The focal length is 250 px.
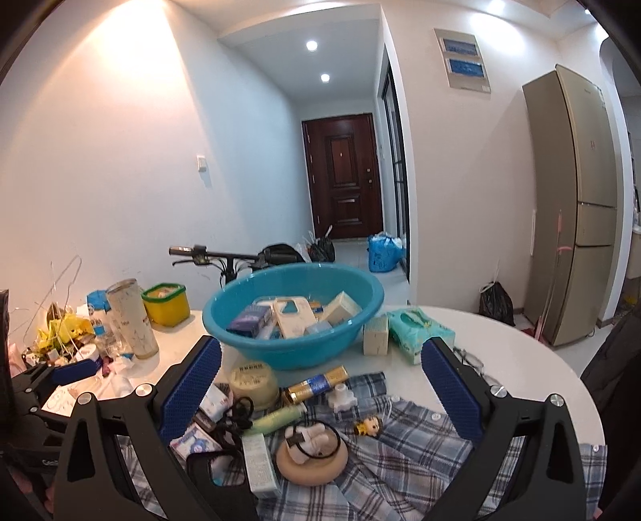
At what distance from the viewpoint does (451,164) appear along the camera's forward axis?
126.7 centimetres

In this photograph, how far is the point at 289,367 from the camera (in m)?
0.37

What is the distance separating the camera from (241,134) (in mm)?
1767

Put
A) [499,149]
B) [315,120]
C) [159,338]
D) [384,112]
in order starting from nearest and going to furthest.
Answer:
[159,338] < [499,149] < [384,112] < [315,120]

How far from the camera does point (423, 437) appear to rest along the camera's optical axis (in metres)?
0.23

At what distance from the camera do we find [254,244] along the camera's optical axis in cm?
202.7

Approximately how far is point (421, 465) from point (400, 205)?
291.5 cm

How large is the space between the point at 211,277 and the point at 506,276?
2.03m

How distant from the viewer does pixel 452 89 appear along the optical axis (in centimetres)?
108.1

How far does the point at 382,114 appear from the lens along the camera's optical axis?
2.72 meters

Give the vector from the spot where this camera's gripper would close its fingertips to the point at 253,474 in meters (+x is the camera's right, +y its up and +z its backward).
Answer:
(-0.069, -0.179, -0.054)

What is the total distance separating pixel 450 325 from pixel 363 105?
4.10m

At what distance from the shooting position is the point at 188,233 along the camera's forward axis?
1208mm

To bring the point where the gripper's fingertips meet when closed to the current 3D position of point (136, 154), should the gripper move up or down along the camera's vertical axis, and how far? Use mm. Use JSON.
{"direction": "up", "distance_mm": 543}

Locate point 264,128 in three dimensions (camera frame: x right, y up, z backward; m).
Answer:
(-0.565, 1.439, -2.205)

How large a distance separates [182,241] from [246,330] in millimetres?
1016

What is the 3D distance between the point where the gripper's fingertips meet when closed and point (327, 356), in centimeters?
26.7

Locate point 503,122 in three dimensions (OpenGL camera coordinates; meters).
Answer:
(1.216, 0.958, -1.068)

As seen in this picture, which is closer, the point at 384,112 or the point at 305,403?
the point at 305,403

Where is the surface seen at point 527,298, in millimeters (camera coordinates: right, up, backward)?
(1610, -238, -1386)

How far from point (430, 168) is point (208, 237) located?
4.664 feet

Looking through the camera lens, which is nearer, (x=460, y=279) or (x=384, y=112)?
(x=460, y=279)

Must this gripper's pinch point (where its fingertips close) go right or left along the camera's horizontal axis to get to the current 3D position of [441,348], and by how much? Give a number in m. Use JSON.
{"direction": "right", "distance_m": 0.049}

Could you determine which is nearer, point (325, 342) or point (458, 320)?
point (325, 342)

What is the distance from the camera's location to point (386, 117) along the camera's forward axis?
8.696 ft

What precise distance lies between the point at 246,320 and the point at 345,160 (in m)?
3.94

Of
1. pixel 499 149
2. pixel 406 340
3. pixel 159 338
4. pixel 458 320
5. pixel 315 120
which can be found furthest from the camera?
pixel 315 120
